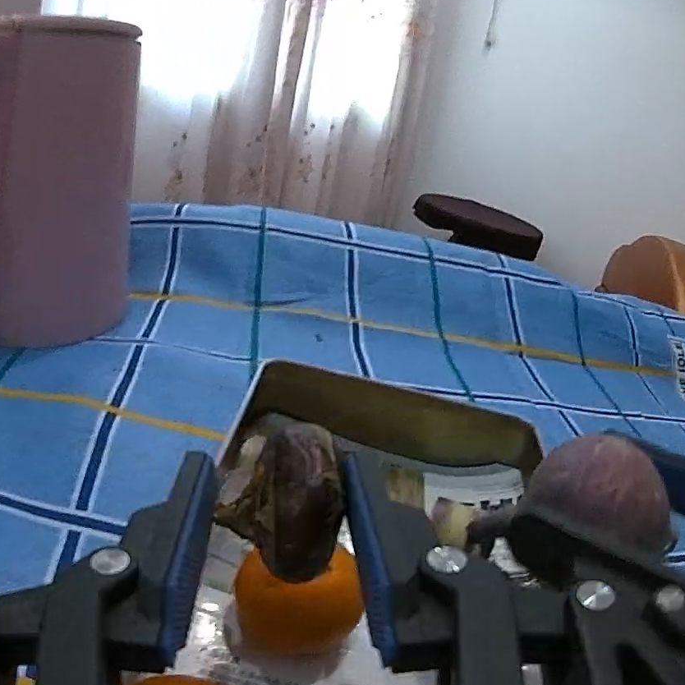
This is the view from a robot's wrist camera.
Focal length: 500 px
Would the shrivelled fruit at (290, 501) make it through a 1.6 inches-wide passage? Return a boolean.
true
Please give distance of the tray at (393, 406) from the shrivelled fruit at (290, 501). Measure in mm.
They're about 158 millimeters apart.
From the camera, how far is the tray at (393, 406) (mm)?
Roughly 255 millimeters.
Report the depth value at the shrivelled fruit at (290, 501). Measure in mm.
108 millimeters or so.
